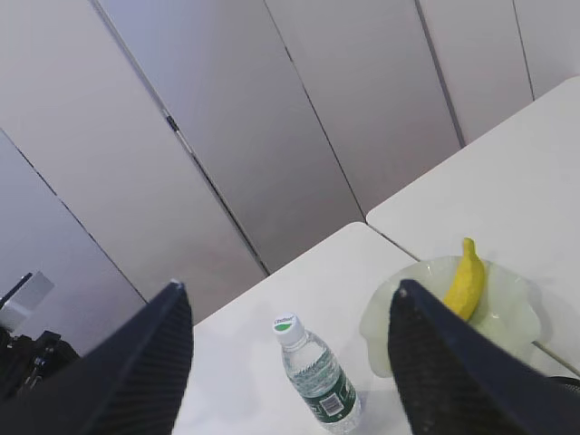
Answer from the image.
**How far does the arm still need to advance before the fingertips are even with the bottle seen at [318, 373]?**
About 28.9 centimeters

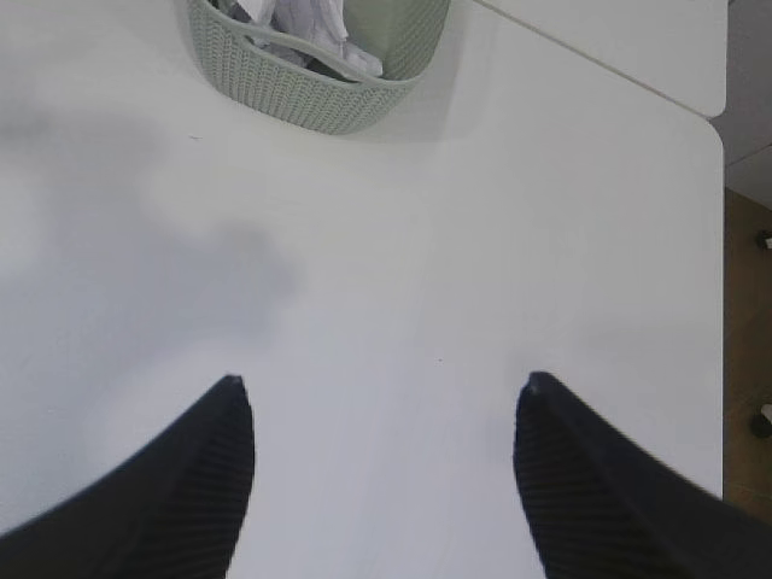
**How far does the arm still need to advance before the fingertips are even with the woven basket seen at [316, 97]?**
About 27.7 centimeters

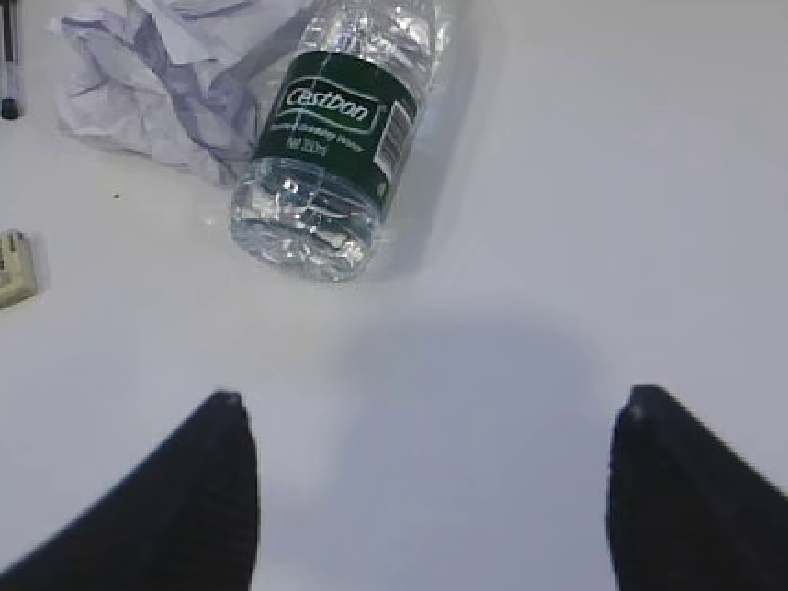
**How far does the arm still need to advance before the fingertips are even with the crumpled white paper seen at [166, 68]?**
About 25.8 centimeters

